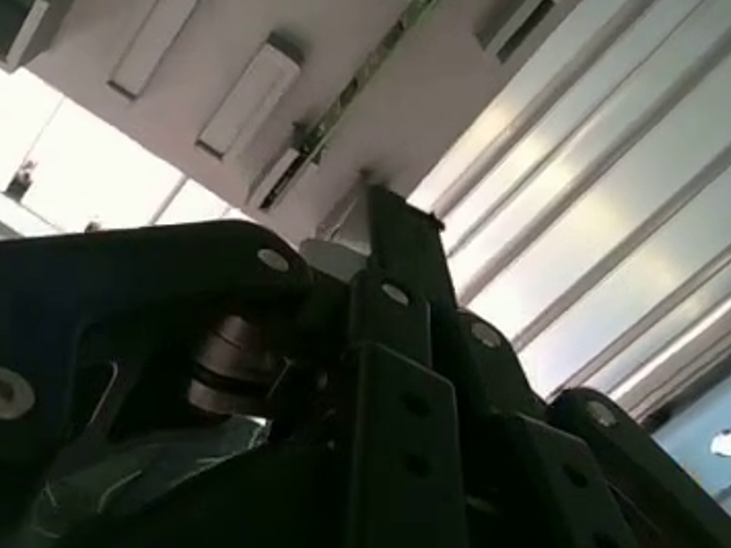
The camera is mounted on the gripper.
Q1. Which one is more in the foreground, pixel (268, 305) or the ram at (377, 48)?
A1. Pixel (268, 305).

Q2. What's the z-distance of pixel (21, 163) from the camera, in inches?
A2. 14.5 in.

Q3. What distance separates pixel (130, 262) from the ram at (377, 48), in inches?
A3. 9.8 in.

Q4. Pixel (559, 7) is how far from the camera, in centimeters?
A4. 30.1 cm.

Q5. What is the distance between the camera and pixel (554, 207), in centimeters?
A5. 37.5 cm.

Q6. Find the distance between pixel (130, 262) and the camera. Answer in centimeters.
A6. 10.1 cm.

